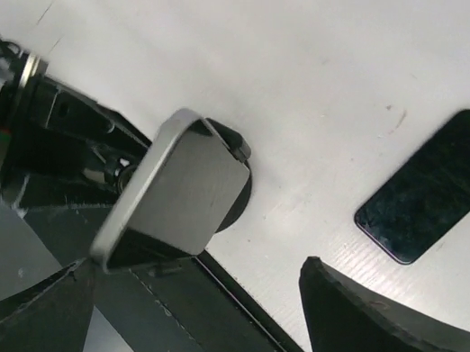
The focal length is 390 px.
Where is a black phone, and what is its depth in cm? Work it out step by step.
Position in the image: (469, 156)
Edge pixels: (411, 156), (466, 214)
Apparent size = √((466 - 411)² + (214 - 156)²) = 80 px
Real size ≈ 7.2 cm
Distance from the camera = focal length × real size / apparent size = 390 × 7.2 / 80 = 35.1 cm
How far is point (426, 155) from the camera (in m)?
0.364
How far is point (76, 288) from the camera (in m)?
0.123
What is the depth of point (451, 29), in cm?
36.4
